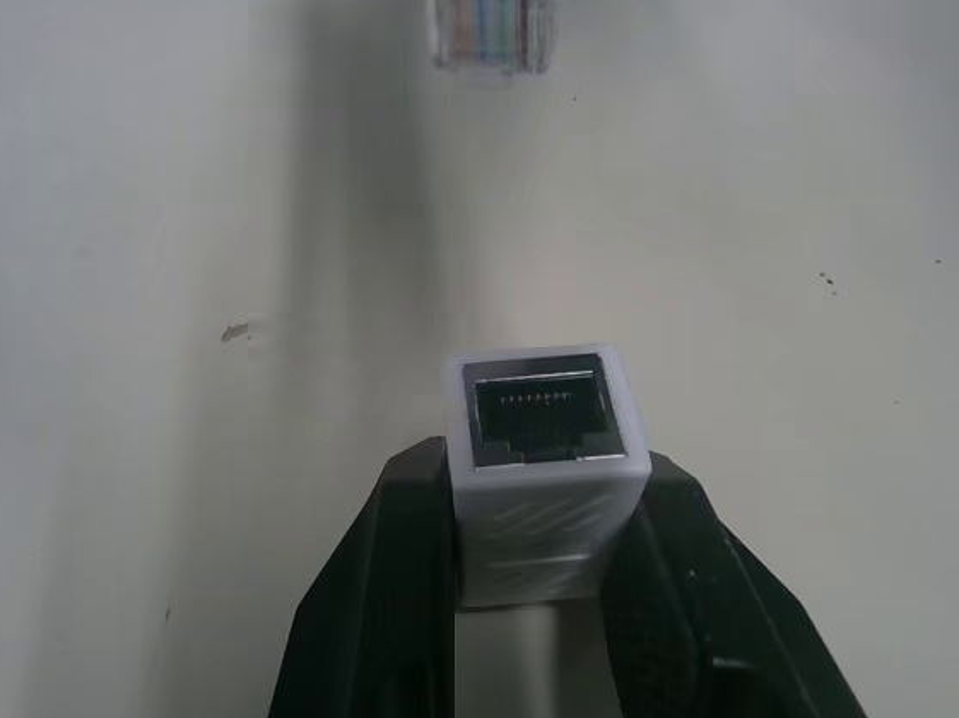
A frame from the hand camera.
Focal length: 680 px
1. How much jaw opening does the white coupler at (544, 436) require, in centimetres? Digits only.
2.1
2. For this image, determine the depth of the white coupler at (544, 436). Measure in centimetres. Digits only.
7.4
